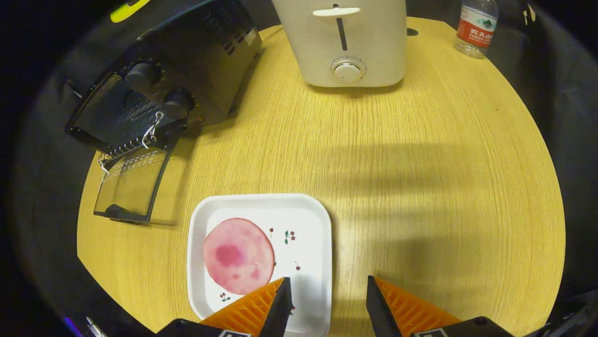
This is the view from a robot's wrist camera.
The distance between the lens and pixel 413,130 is nineteen centimetres.
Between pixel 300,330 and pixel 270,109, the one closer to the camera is pixel 300,330.
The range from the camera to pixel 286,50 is thirty-five centimetres.
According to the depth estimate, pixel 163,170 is twenty-three centimetres from the camera.
